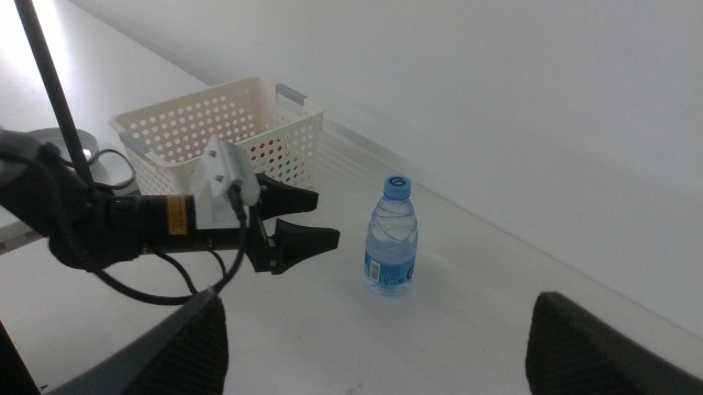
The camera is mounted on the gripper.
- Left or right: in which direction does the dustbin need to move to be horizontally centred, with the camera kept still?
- right
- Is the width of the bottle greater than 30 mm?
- yes
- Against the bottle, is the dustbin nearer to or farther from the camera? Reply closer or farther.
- farther
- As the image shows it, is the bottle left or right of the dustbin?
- right
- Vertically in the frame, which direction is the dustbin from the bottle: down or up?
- up
